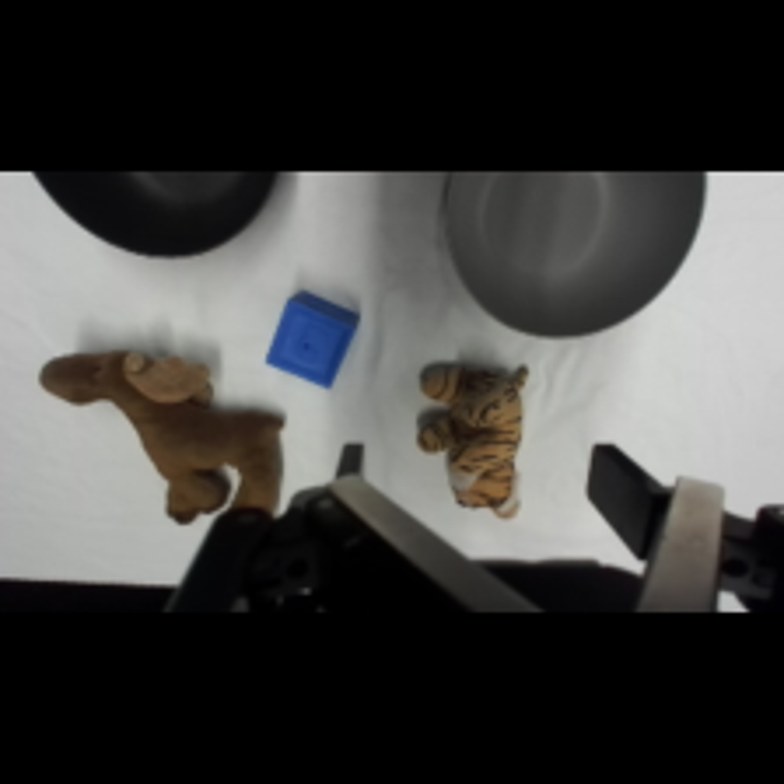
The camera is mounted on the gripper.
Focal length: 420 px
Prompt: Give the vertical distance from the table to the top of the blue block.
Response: 0.049 m.

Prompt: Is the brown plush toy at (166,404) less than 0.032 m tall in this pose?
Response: No.

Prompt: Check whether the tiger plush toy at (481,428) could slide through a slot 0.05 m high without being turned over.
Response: No.

